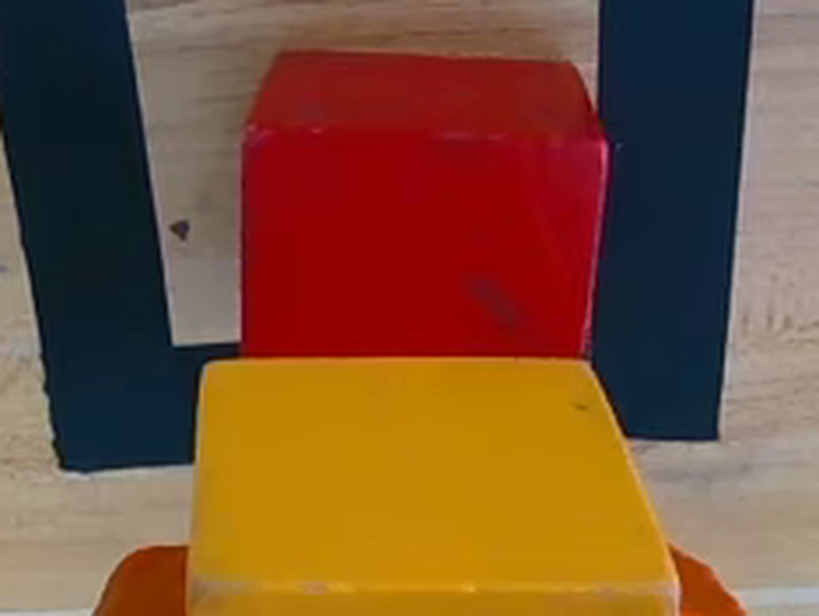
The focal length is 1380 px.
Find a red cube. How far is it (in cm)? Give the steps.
Position in the image: (418, 208)
Endpoints: (243, 203), (607, 203)
Size in the image = 607 − 243 = 364 px
Physical size ≈ 4.0 cm
Distance from the camera = focal length × physical size / size in the image = 1380 × 4.0 / 364 = 15.2 cm
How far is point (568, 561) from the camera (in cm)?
11.7
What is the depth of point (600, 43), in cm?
18.0
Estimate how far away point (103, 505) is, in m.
0.220
